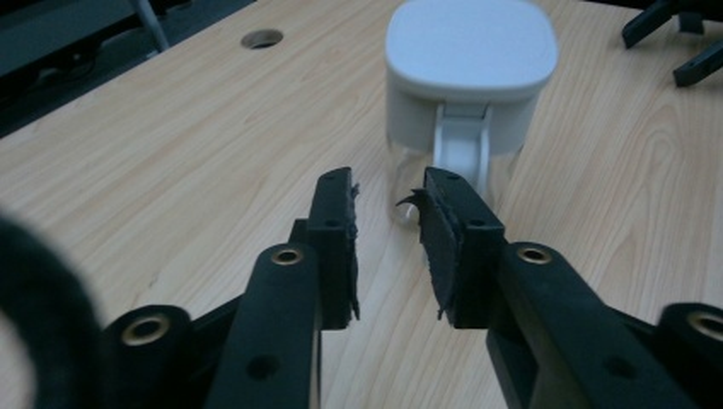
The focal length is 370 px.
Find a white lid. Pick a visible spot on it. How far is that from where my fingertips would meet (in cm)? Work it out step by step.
Where the fingertips would meet: at (394, 211), depth ≈ 11.2 cm
White lid: at (471, 46), depth ≈ 15.8 cm
Ahead = object depth - fingertip depth = 15.8 - 11.2 = 4.6 cm
Right of the fingertips ≈ 3.7 cm
Down from the fingertips ≈ -7.0 cm
Distance = √(ahead² + right² + down²) = √(4.6² + 3.7² + (-7.0)²) = 9.2 cm
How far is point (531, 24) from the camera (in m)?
0.166
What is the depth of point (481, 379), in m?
0.180
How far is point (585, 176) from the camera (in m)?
0.261
